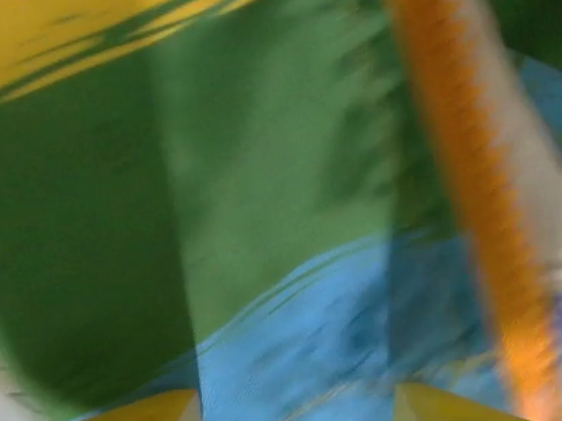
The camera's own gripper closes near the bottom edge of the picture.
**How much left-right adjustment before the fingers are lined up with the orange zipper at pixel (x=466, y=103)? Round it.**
right: 3 centimeters

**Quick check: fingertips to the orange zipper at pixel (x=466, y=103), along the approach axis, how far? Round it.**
4 centimeters

